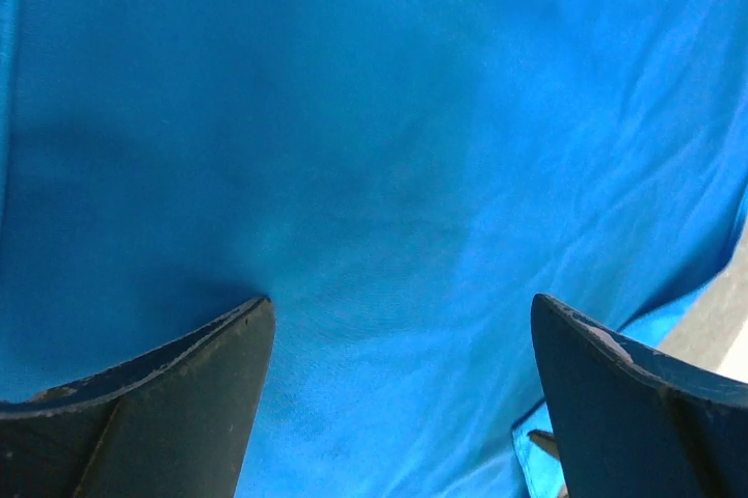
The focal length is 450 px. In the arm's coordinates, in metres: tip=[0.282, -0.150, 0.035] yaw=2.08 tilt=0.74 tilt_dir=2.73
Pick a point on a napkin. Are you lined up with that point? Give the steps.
Napkin: at (373, 156)
Where the gripper would land if lowered vertically: (356, 273)
Error right in the image ~ 0.008 m
Error up in the image ~ 0.043 m
Image right, in the arm's axes = (cos(yaw), sin(yaw)) = (cos(2.08), sin(2.08)) = (-0.487, 0.873)
Image up, in the arm's axes = (-sin(yaw), cos(yaw)) = (-0.873, -0.487)
Move = error right * image right + error up * image up = 0.008 * (-0.487, 0.873) + 0.043 * (-0.873, -0.487) = (-0.041, -0.014) m
New position = tip + move = (0.282, -0.150) + (-0.041, -0.014) = (0.241, -0.164) m
Length of the move = sqrt((-0.041)**2 + (-0.014)**2) = 0.043 m
Lined up (within 0.02 m)? 0.043 >= 0.02, so no
